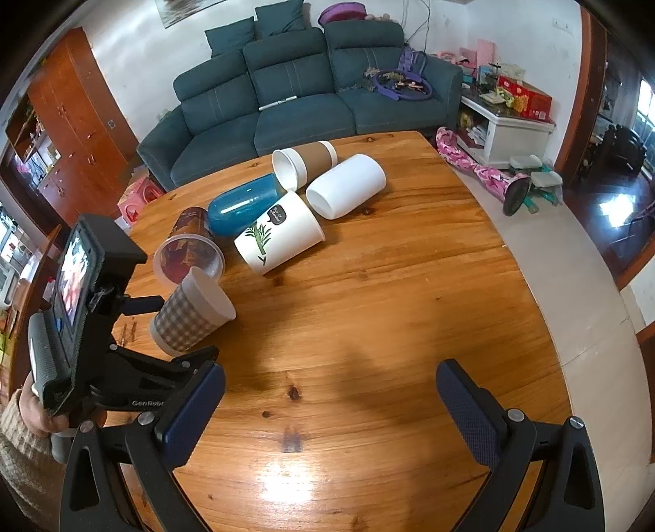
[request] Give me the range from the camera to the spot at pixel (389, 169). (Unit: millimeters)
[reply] It's roughly 358 millimeters from the lens.
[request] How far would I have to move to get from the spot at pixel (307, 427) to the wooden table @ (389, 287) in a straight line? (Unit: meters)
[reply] Straight line: 0.158 meters.
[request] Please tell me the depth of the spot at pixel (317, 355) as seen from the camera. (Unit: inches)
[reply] Roughly 9.1 inches from the viewpoint.
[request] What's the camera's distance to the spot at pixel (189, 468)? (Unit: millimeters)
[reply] 182 millimeters.
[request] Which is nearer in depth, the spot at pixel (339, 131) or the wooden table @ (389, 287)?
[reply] It looks like the wooden table @ (389, 287) is nearer.
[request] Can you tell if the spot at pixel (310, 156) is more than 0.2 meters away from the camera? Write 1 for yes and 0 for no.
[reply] 1
